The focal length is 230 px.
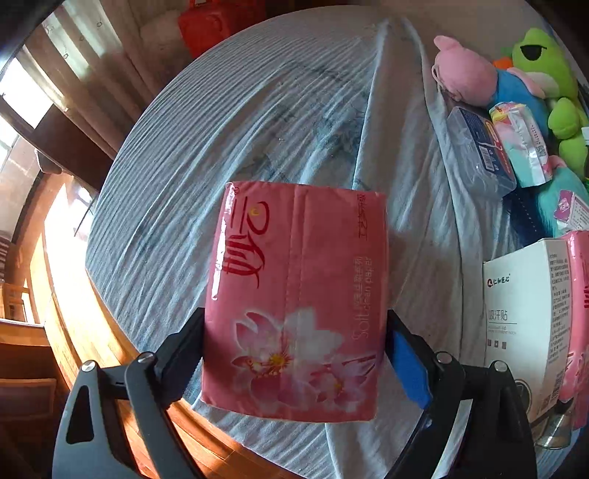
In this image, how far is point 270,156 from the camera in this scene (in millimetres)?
173

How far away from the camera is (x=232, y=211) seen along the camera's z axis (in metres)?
0.106

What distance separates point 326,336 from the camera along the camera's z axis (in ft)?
0.299

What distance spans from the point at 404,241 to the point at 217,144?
17.5 cm

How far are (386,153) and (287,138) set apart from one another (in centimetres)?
8.3

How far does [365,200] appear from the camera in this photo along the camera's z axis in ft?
0.346

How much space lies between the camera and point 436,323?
132 millimetres

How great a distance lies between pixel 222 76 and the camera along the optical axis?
216mm

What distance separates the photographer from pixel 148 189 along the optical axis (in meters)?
0.178

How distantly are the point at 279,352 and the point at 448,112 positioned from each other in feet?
0.899

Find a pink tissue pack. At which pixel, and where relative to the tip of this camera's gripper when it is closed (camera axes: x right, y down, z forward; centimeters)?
(294, 294), offset (0.1, -1.4, -3.5)

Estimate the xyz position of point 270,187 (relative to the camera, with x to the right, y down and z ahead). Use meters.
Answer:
(-0.011, -0.029, 0.109)

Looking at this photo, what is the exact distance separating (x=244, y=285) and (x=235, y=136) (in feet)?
0.483

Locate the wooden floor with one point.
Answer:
(66, 287)

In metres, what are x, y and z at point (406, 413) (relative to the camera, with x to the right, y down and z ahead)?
(0.081, 0.120, 0.116)

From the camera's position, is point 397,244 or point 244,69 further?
point 244,69

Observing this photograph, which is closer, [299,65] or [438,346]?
[438,346]

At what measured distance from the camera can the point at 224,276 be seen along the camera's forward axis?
99mm

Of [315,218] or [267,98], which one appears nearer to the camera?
[315,218]
